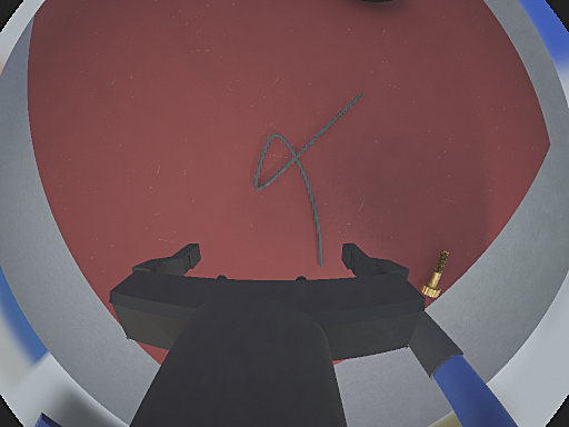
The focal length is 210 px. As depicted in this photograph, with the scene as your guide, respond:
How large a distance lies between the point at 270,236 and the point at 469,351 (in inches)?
94.33

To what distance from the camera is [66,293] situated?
3.079 feet

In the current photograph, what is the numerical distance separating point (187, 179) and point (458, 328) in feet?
6.174

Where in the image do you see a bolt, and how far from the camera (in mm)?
(431,286), 214 mm

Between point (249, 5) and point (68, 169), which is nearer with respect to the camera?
point (249, 5)

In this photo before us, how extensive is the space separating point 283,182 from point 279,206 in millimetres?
24

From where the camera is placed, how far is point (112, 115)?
18.4 cm

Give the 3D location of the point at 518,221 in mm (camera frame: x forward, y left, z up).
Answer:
(882, -1806, -64)

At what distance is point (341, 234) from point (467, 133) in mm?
231

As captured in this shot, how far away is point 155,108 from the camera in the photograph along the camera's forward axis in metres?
0.186

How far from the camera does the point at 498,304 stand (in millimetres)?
1024

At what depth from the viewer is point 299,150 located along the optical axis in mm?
200

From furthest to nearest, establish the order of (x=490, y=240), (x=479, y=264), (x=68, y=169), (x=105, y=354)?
(x=105, y=354), (x=479, y=264), (x=490, y=240), (x=68, y=169)

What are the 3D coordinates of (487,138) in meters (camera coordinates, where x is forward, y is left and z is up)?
(0.194, -0.305, 0.113)

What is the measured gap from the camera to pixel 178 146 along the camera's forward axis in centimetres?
19.6

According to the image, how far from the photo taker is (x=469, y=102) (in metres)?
0.185

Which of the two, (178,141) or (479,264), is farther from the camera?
(479,264)

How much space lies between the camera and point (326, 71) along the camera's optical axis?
0.602 ft
